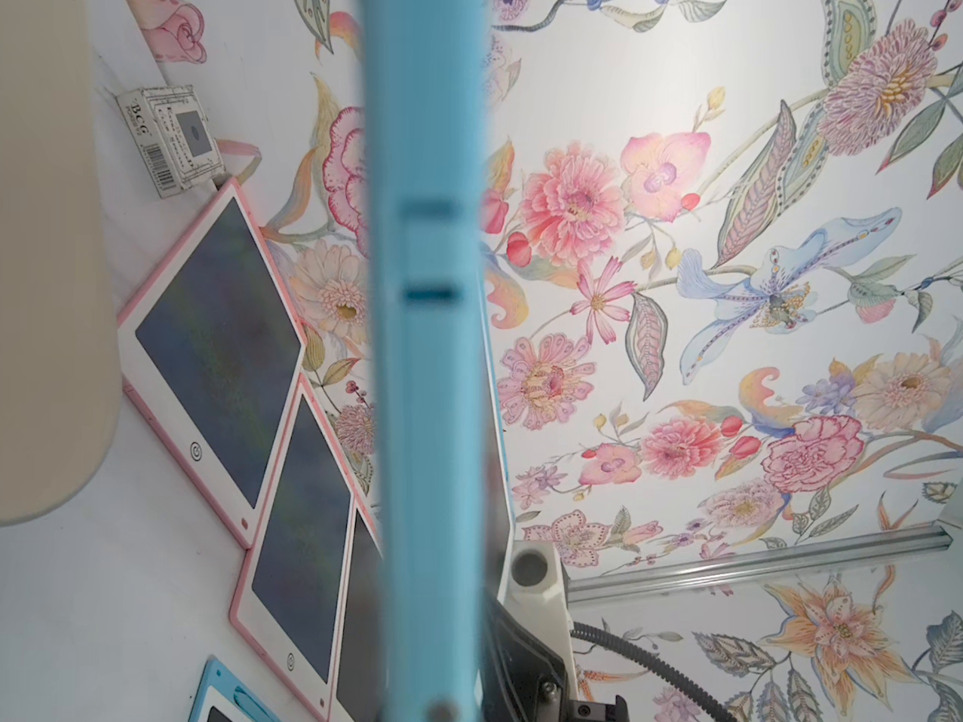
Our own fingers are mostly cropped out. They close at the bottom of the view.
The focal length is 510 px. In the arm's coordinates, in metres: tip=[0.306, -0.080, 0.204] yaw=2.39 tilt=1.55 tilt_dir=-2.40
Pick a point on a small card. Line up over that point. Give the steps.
Small card: at (173, 139)
Spot straight below the gripper: left of the picture
Error right in the picture ≈ -0.103 m (measured parallel to the ground, though from here the point appears right of the landing spot)
Error up in the picture ≈ 0.362 m
Picture right, in the arm's axes = (cos(yaw), sin(yaw)) = (cos(2.39), sin(2.39)) = (-0.731, 0.683)
Picture up, in the arm's axes = (-sin(yaw), cos(yaw)) = (-0.683, -0.731)
Move = error right × picture right + error up × picture up = -0.103 × (-0.731, 0.683) + 0.362 × (-0.683, -0.731) = (-0.172, -0.335) m
Goal = tip + move = (0.306, -0.080) + (-0.172, -0.335) = (0.134, -0.415) m
Length of the move = √((-0.172)² + (-0.335)²) = 0.377 m
Lined up before the move (within 0.02 m)? 0.377 ≥ 0.02, so no
